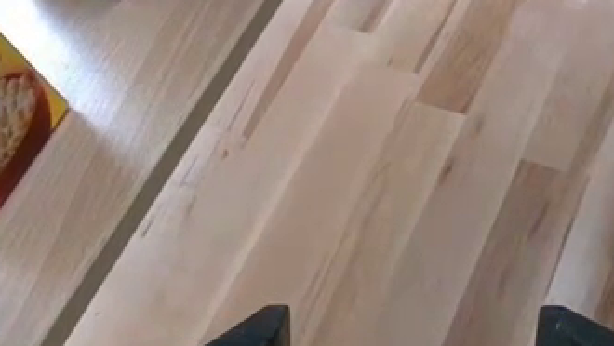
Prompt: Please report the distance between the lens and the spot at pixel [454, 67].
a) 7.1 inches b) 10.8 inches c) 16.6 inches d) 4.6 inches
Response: c)

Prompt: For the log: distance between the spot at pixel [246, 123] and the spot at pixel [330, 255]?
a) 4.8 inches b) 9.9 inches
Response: a)

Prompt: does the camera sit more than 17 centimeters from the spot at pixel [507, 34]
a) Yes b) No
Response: a)

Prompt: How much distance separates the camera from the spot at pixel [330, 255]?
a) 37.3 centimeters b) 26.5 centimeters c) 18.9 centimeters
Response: a)

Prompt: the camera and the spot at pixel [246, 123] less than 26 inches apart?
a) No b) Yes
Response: b)

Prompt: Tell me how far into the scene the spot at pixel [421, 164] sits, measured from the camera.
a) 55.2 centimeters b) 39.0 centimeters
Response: b)

